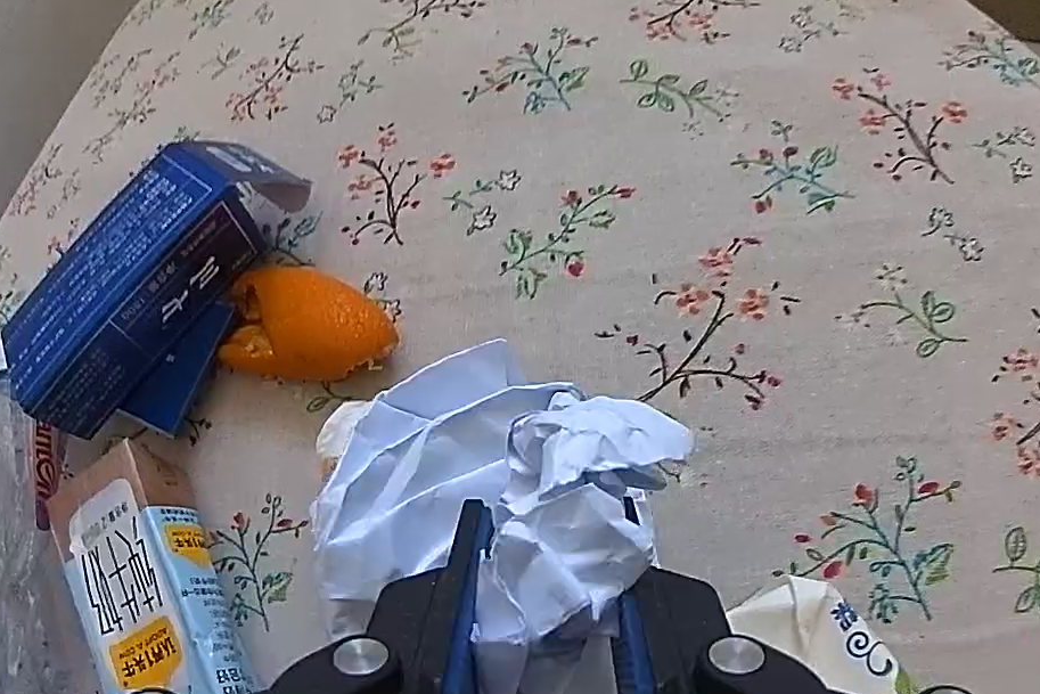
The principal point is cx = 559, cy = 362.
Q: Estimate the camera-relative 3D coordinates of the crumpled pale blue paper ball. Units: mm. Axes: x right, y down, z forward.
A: (-17, 14, 115)
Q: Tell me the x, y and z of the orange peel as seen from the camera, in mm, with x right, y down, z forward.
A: (-80, -11, 227)
